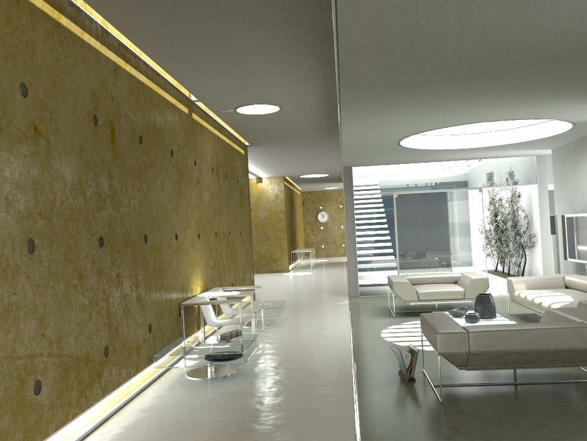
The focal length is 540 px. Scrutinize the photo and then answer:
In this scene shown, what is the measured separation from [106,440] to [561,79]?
4886 mm

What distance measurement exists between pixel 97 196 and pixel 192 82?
2.61m

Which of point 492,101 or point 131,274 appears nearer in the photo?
point 131,274

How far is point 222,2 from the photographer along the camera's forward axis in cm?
433

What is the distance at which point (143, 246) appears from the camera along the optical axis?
5401 millimetres

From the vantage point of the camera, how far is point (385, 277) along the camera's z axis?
11.2 metres

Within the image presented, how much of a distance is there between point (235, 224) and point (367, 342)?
4.06 m

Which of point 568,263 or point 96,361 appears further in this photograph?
point 568,263

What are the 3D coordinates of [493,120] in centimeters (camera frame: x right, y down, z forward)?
(253, -126, 683)

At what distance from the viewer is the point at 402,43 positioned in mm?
3708

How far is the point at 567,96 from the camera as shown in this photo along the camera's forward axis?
5643 mm

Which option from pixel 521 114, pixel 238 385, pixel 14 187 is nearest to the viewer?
pixel 14 187

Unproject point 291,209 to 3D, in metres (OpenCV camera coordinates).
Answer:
(-0.07, -0.42, 20.89)

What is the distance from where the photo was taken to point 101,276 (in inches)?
175

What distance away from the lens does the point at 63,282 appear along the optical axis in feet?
12.6

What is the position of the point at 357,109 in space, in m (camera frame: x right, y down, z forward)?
(0.68, -1.18, 5.77)

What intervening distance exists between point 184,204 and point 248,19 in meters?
2.83

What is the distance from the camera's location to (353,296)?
11.2 m

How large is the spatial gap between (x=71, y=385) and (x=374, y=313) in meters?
5.91

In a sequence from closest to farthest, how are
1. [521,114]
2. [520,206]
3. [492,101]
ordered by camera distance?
[492,101] → [521,114] → [520,206]

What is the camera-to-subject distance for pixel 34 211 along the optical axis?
11.6 feet

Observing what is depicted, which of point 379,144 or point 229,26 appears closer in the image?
point 229,26

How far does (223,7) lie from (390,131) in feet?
11.1
